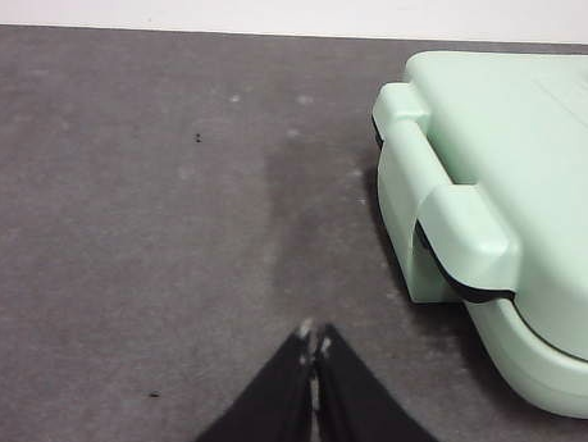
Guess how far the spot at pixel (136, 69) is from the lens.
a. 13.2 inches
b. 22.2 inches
b
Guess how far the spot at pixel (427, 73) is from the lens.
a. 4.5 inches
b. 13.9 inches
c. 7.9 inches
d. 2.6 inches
b
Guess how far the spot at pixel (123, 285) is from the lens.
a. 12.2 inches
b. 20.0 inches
a
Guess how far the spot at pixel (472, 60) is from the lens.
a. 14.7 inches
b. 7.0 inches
a
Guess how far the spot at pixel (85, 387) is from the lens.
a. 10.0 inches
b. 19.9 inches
a
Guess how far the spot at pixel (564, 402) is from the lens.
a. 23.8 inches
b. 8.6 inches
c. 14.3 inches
b
